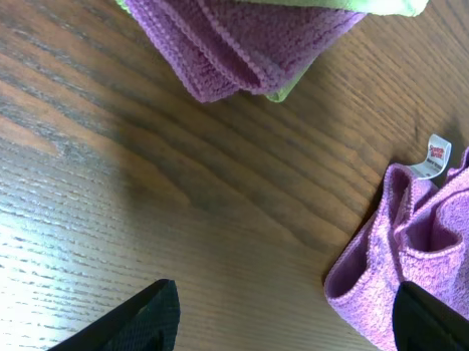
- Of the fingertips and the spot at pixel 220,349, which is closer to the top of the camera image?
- The fingertips.
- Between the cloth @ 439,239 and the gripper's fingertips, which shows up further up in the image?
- The cloth @ 439,239.
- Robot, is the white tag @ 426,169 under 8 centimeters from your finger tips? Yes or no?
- No.
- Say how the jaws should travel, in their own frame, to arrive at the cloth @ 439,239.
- Right: 4.2 inches, down: 2.4 inches, forward: 4.4 inches.
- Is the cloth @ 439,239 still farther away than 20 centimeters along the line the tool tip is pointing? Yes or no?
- No.
